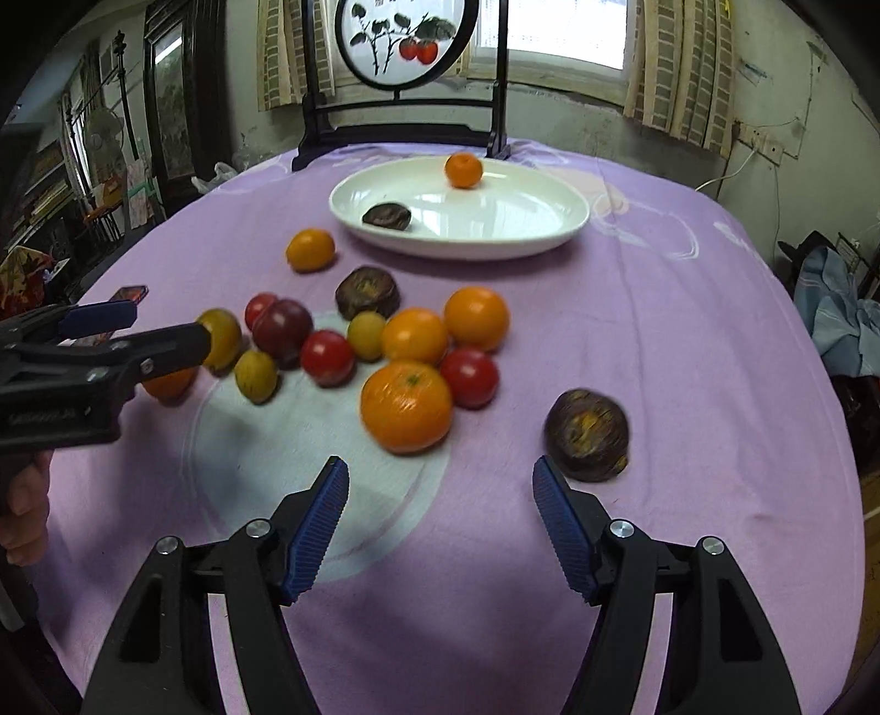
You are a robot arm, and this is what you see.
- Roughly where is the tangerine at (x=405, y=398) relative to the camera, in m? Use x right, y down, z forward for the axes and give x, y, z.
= (-0.016, 0.010, 0.145)
